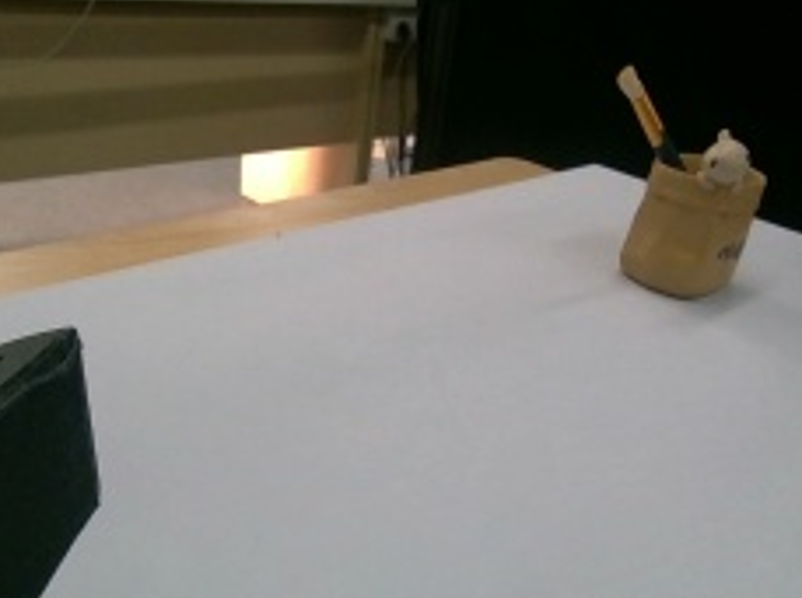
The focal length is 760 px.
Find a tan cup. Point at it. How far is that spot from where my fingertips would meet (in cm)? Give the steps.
Where the fingertips would meet: pixel (452, 356), depth ≈ 11.2 cm
Tan cup: pixel (691, 222), depth ≈ 47.6 cm
Forward = object depth - fingertip depth = 47.6 - 11.2 = 36.4 cm
Right of the fingertips ≈ 18.3 cm
Down from the fingertips ≈ -7.8 cm
Straight-line distance = √(forward² + right² + down²) = √(36.4² + 18.3² + (-7.8)²) = 41.5 cm
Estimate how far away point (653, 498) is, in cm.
31.5
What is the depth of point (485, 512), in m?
0.296
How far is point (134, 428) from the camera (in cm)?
31.5
